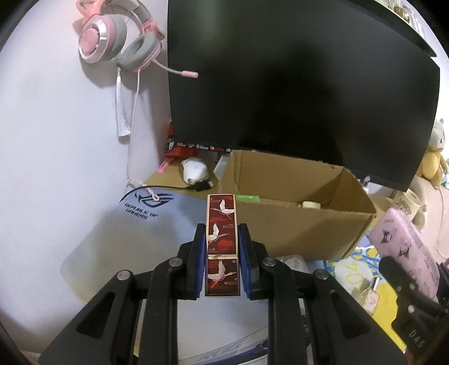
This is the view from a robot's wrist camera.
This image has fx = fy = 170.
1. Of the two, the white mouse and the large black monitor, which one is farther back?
The more distant is the white mouse.
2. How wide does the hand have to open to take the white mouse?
Approximately 6.1 cm.
